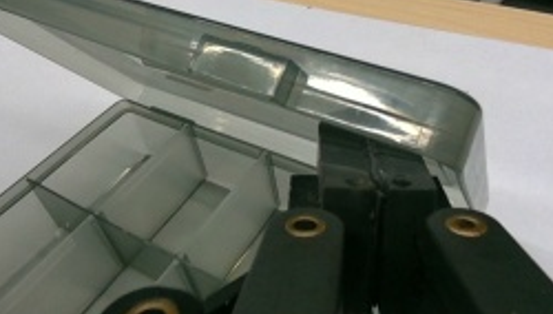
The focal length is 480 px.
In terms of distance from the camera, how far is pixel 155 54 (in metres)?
0.103

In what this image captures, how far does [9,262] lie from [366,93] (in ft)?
0.723

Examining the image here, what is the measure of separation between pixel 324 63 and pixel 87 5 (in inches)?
2.88

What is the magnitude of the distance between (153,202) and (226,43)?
16.7cm

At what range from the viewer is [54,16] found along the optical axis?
0.131 meters

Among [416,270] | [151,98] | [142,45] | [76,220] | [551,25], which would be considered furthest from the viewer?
[551,25]

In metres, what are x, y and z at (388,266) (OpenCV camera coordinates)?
(0.018, 0.017, 0.075)

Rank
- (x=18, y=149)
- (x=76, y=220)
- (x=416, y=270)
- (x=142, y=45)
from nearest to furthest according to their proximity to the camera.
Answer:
1. (x=416, y=270)
2. (x=142, y=45)
3. (x=76, y=220)
4. (x=18, y=149)

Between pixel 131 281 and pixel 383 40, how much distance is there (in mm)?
238

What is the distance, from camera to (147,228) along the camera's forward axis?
248mm

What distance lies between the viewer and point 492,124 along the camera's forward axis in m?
0.276

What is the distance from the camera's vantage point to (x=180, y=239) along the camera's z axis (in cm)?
25.2

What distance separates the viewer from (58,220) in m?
0.252

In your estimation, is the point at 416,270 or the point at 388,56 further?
the point at 388,56

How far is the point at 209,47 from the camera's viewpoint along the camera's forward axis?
0.314ft

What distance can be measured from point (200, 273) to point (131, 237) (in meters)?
0.036

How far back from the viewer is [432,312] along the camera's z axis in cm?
7.0

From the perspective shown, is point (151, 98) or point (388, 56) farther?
point (388, 56)

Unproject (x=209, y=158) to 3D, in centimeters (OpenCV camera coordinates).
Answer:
(-3.5, 0.0, 26.2)

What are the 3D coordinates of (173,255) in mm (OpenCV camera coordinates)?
(-40, 38, 196)

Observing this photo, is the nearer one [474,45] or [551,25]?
[474,45]

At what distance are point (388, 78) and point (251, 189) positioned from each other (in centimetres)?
14.8

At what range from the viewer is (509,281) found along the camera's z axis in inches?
2.27
